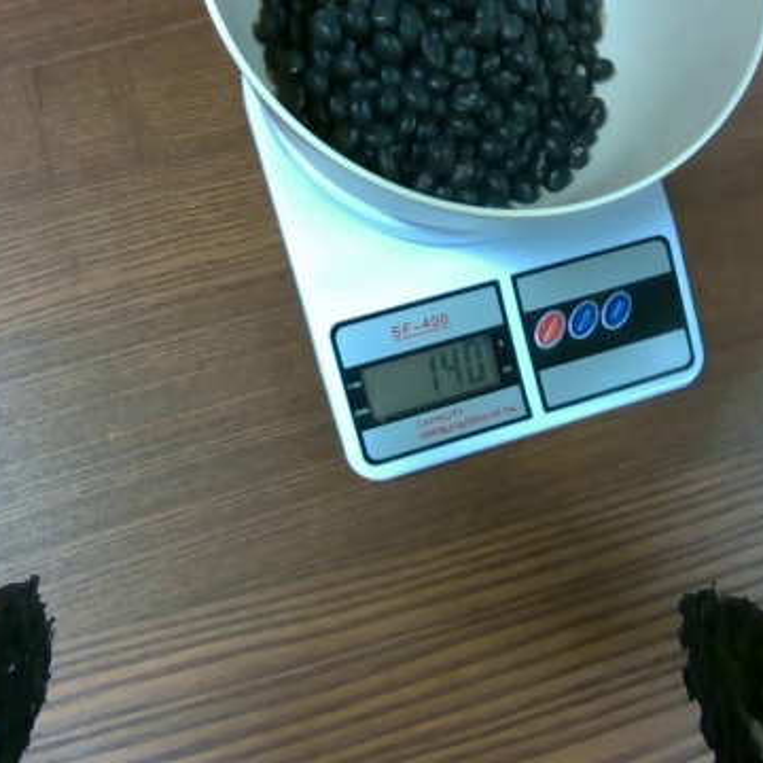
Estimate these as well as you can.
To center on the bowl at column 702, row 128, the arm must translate right.
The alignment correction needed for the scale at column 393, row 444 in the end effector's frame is 0.4cm to the right and 6.4cm down.
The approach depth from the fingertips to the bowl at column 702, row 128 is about 13.2cm.
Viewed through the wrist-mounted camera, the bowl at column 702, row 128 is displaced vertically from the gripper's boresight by 5.2cm up.
